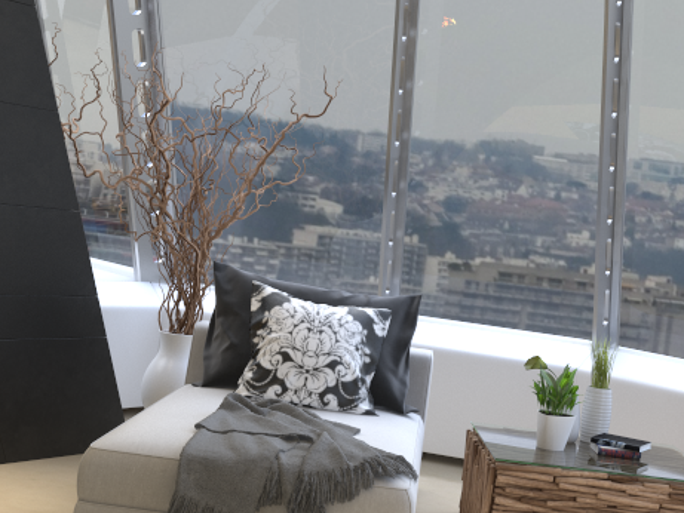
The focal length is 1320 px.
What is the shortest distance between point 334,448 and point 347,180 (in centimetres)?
322

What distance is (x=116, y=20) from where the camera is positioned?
294 inches

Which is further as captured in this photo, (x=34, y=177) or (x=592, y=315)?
(x=592, y=315)

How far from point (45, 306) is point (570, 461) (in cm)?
247

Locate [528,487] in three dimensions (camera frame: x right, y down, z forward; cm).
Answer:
(74, 92, 522)

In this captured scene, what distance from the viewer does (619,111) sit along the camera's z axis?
7.04 metres

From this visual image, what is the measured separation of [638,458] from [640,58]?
7.66ft

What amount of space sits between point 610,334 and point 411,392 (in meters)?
1.67

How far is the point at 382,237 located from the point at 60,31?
6.82 feet

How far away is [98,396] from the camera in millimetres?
6446

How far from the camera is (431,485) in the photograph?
261 inches

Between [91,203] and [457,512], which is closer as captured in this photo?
[457,512]

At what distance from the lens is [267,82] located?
24.9 feet

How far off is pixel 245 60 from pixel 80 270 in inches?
75.9

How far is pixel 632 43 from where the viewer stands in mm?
6902

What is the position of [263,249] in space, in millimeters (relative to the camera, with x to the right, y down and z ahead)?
(-468, -41, 7924)

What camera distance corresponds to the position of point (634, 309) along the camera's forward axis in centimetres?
729

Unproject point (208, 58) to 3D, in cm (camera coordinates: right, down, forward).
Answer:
(-77, -115, 766)

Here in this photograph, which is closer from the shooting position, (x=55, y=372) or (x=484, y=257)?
(x=55, y=372)

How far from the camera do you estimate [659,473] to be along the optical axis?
531 cm

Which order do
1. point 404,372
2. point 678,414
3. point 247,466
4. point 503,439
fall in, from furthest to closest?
1. point 678,414
2. point 404,372
3. point 503,439
4. point 247,466

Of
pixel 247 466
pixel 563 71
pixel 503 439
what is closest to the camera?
pixel 247 466

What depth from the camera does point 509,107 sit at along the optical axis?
723cm
